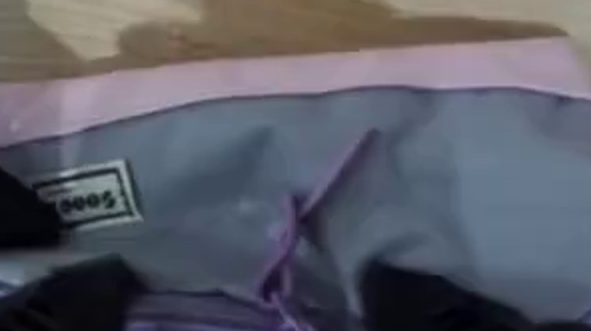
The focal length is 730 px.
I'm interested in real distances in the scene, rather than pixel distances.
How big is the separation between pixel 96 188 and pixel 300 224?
6.4 cm

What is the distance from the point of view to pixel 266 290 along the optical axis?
0.701ft

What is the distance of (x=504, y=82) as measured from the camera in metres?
0.227

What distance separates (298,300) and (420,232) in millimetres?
41

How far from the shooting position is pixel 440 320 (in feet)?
0.512

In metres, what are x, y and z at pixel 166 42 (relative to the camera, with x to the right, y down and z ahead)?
(-0.044, -0.041, 0.249)

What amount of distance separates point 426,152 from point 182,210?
0.076 metres

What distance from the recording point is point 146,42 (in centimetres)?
25.0

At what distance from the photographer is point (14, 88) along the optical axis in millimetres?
251

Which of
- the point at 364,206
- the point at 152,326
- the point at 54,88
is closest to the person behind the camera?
the point at 152,326

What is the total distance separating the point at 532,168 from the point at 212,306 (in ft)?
0.330

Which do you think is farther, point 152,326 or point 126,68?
point 126,68

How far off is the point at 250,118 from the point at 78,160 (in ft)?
0.180

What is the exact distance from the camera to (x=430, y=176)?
22.2 centimetres

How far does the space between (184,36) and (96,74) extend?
0.037 m

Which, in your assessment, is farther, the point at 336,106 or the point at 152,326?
the point at 336,106

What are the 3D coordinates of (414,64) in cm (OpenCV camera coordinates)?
(3.6, -3.0, 22.8)

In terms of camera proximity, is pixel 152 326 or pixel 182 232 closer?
pixel 152 326

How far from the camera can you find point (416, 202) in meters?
0.221

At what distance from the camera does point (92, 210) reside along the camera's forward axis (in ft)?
0.733

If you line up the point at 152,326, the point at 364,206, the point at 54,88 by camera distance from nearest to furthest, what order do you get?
the point at 152,326 < the point at 364,206 < the point at 54,88

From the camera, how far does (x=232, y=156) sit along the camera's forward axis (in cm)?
22.5

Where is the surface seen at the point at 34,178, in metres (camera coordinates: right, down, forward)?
(-0.082, 0.004, 0.225)
